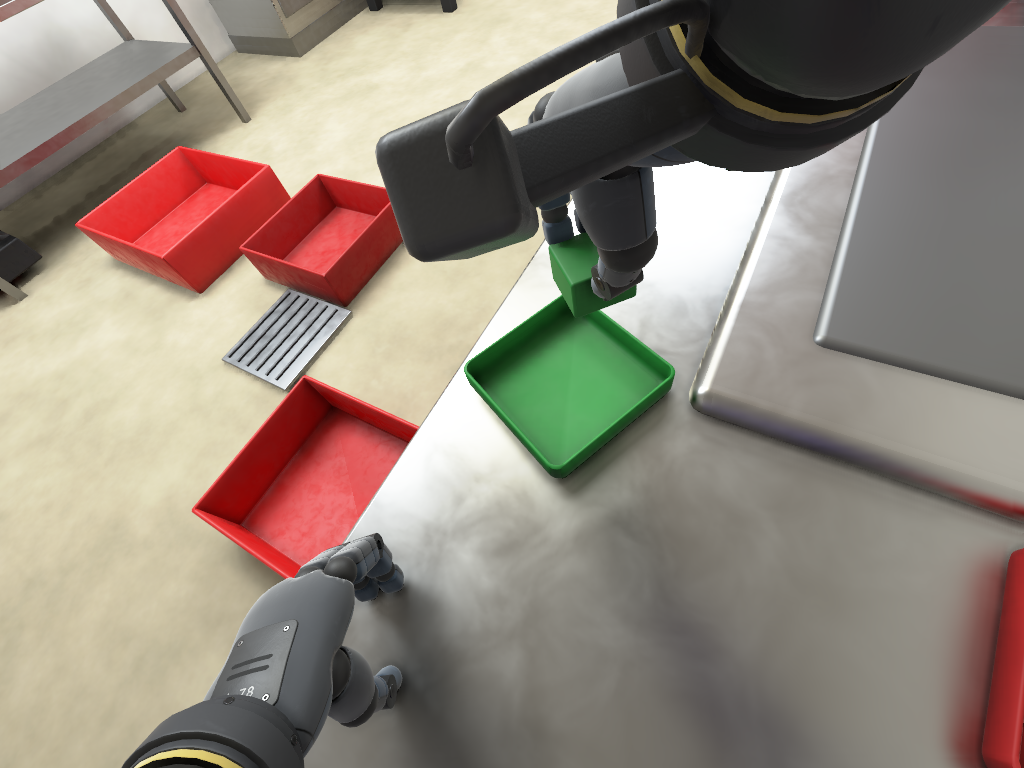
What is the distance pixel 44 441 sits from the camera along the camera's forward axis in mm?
1699

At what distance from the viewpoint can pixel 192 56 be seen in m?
2.519

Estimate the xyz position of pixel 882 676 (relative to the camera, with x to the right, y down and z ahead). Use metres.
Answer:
(0.213, 0.168, 0.256)

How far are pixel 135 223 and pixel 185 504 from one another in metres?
1.714

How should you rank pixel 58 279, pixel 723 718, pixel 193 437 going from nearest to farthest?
pixel 723 718 < pixel 193 437 < pixel 58 279

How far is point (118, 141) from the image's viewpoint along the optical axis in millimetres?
3042

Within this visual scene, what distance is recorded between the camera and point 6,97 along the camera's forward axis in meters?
2.655

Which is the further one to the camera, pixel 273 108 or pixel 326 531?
pixel 273 108

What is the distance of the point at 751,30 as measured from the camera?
6.7 cm

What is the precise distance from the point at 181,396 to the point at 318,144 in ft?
5.476

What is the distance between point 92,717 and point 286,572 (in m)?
0.682

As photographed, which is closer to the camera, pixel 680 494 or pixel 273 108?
pixel 680 494

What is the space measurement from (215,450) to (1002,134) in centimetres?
192.7

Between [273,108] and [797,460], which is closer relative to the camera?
[797,460]

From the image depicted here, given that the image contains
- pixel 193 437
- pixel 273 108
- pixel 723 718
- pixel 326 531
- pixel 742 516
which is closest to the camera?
pixel 723 718

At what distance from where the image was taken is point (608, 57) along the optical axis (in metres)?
0.136

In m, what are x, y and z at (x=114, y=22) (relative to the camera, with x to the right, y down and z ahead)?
(-2.392, -2.175, 2.684)

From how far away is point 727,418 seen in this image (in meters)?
0.344

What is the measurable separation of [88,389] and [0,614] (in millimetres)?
832

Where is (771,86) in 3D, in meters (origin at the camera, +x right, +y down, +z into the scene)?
(0.049, -0.056, 0.084)

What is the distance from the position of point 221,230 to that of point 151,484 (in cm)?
113.9

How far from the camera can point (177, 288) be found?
206.6cm

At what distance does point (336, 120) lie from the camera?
8.796 ft
